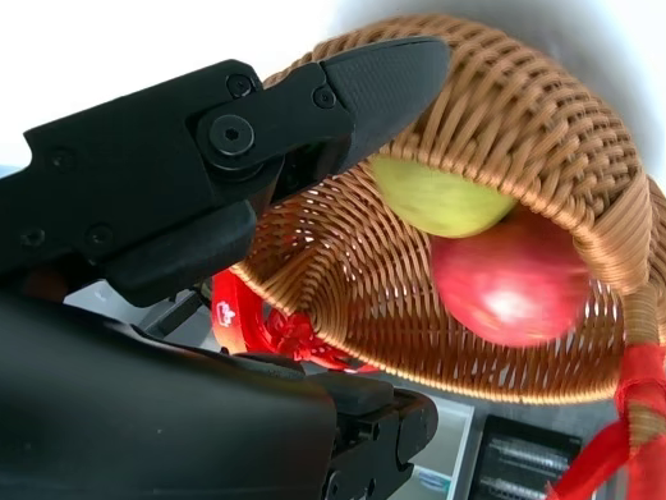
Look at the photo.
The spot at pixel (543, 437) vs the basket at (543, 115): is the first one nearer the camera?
no

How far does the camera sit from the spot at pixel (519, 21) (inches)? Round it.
8 inches

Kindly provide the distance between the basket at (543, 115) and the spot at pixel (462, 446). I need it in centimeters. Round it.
318 centimeters

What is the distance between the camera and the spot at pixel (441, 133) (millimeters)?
134 millimeters

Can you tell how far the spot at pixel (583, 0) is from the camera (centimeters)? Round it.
18 centimeters

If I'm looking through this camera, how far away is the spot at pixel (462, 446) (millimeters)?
2980 millimeters

